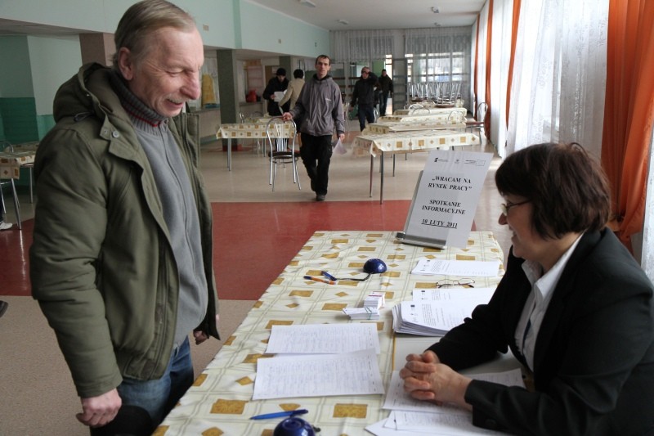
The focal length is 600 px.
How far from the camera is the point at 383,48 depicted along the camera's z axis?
70.7 feet

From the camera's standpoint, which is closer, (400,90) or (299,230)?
(299,230)

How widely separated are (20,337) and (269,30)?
11.7 meters

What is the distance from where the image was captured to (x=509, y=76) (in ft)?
26.5

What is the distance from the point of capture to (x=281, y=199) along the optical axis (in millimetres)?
7078

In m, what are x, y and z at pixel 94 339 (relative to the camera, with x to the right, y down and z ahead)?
(-0.46, 0.24, 1.18)

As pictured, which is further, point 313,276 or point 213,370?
point 313,276

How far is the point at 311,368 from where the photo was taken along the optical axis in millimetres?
1434

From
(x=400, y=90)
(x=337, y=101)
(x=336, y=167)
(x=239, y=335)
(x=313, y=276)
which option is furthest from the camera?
(x=400, y=90)

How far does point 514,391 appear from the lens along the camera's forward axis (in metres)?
1.15

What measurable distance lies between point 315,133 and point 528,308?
5.49 metres

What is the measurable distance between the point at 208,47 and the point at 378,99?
7.33m

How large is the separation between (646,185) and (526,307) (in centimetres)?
176

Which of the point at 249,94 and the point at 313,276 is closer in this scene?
the point at 313,276

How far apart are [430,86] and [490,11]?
9.46 meters

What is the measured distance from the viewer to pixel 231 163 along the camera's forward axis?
10.6 metres

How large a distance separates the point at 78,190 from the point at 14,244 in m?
4.93

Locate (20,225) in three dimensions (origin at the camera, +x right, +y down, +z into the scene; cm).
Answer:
(-311, 7, 607)

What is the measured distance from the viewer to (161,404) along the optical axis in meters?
1.46

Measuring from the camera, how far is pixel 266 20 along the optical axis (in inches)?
540

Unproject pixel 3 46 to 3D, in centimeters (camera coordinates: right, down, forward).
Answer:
(-426, -226, 789)

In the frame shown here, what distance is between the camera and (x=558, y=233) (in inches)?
47.1

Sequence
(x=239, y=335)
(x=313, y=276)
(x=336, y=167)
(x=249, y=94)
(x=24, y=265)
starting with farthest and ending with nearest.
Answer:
(x=249, y=94) > (x=336, y=167) > (x=24, y=265) > (x=313, y=276) > (x=239, y=335)
